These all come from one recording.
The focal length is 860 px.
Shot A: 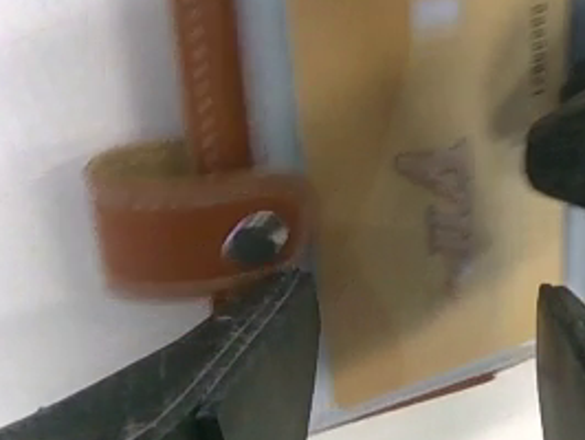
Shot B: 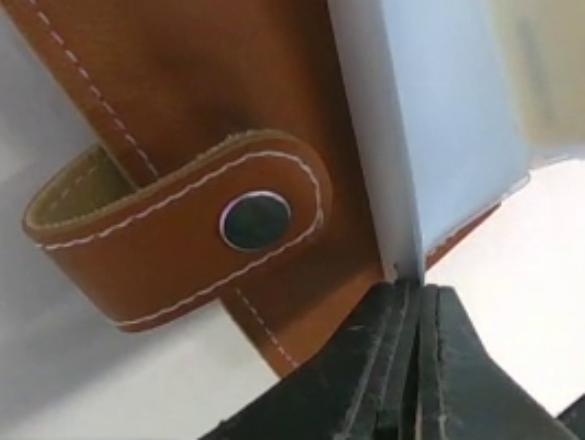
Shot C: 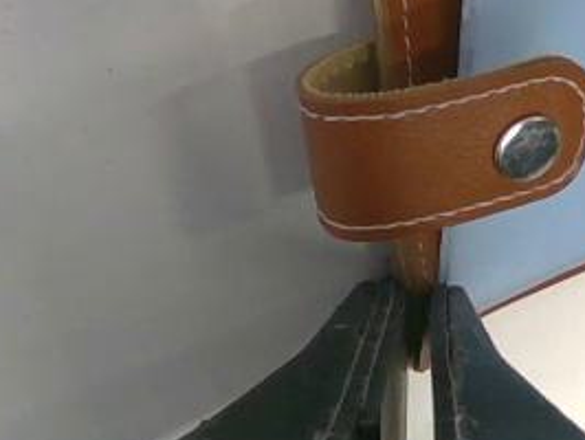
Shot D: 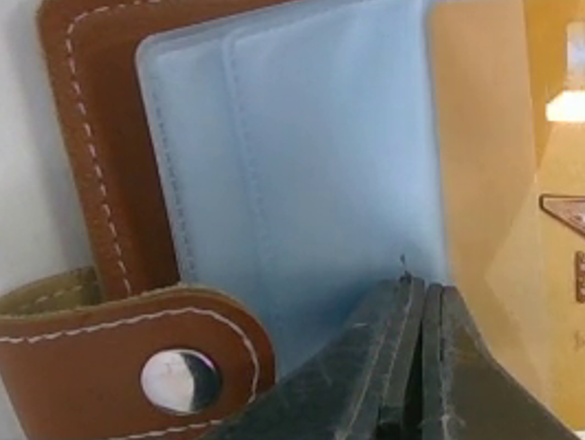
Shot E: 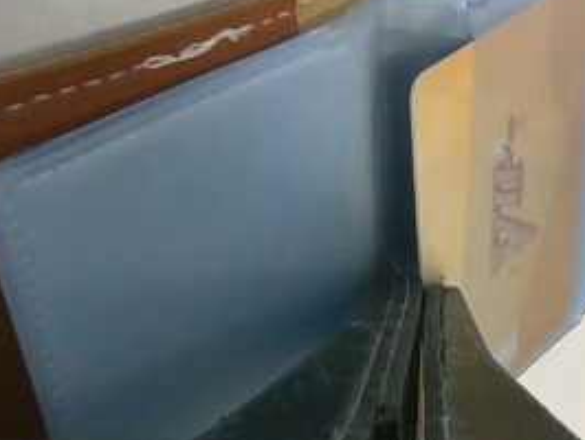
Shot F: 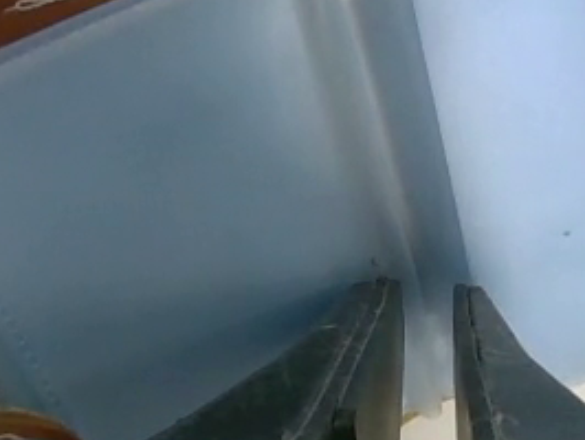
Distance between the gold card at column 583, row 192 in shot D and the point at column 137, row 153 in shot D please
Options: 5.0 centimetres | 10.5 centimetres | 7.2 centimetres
7.2 centimetres
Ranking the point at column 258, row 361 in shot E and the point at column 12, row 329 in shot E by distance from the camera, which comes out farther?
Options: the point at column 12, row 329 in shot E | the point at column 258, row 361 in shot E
the point at column 258, row 361 in shot E
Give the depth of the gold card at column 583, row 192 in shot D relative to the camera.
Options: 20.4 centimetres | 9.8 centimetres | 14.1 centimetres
14.1 centimetres
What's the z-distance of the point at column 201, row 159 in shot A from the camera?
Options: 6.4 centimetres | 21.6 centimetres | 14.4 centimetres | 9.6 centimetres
14.4 centimetres
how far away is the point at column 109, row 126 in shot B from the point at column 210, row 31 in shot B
1.9 centimetres.
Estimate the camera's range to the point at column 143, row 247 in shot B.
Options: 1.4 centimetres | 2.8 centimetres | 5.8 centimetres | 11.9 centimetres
11.9 centimetres
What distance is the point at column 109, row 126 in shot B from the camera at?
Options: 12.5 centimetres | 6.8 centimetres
12.5 centimetres
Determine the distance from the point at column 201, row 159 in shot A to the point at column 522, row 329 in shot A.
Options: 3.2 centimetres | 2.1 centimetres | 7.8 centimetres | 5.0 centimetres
7.8 centimetres
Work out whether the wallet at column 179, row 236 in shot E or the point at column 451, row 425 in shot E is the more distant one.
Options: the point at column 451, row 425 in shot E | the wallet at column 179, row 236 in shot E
the wallet at column 179, row 236 in shot E
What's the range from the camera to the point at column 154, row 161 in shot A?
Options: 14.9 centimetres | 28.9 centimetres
14.9 centimetres
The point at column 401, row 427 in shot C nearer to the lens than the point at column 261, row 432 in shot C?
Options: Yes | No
No
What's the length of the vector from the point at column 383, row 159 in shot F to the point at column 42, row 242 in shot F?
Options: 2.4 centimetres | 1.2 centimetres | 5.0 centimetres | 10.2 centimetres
5.0 centimetres
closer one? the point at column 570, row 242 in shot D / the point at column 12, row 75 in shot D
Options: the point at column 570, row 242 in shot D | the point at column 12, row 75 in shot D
the point at column 12, row 75 in shot D
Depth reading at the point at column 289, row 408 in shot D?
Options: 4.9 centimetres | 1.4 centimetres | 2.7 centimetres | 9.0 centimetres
9.0 centimetres
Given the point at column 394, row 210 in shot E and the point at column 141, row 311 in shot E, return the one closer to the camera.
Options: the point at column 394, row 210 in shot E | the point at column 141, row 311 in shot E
the point at column 141, row 311 in shot E
